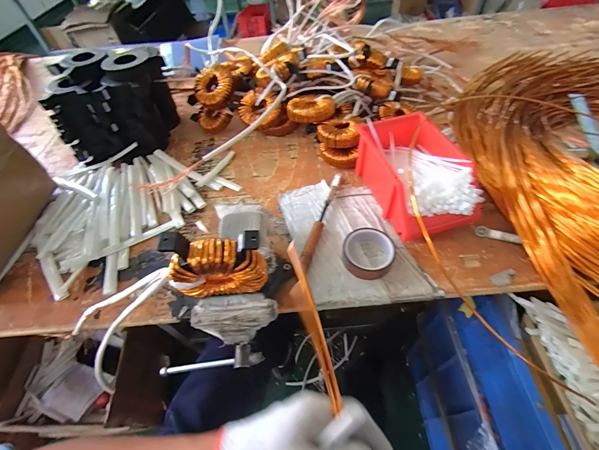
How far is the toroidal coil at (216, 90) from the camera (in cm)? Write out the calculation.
Endpoints: (214, 65), (214, 110)
Physical span ≈ 11.6 cm
Span in the image = 110 - 65 = 45 px
Focal length ≈ 280 px
Distance from the camera = focal length × physical span / span in the image = 280 × 11.6 / 45 = 72.2 cm
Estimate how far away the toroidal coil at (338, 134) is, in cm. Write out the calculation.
Endpoints: (316, 133), (359, 133)
Physical span ≈ 9.9 cm
Span in the image = 359 - 316 = 43 px
Distance from the camera = focal length × physical span / span in the image = 280 × 9.9 / 43 = 64.5 cm
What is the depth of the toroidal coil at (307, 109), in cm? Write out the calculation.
Endpoints: (286, 110), (335, 108)
Physical span ≈ 11.9 cm
Span in the image = √((335 - 286)² + (110 - 108)²) = 49 px
Distance from the camera = focal length × physical span / span in the image = 280 × 11.9 / 49 = 68.0 cm
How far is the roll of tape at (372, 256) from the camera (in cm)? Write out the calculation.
Endpoints: (342, 253), (395, 253)
Physical span ≈ 9.8 cm
Span in the image = 395 - 342 = 53 px
Distance from the camera = focal length × physical span / span in the image = 280 × 9.8 / 53 = 51.8 cm
